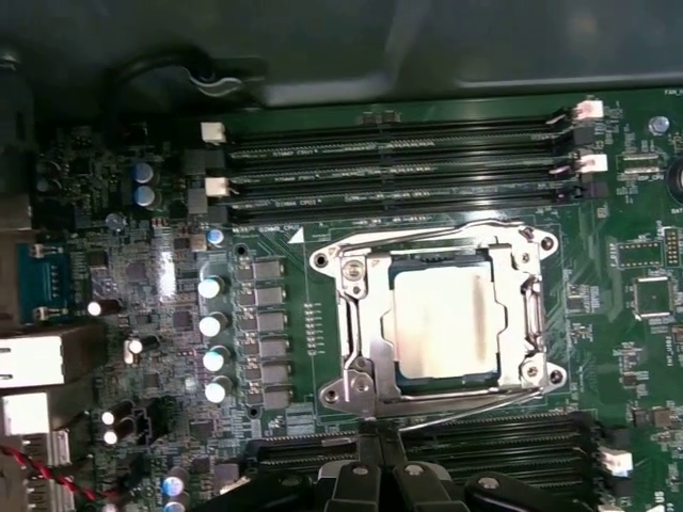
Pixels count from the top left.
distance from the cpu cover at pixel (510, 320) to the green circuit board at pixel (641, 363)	6.4 cm.
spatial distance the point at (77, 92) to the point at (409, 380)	16.3 cm.
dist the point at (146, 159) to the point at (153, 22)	6.6 cm.
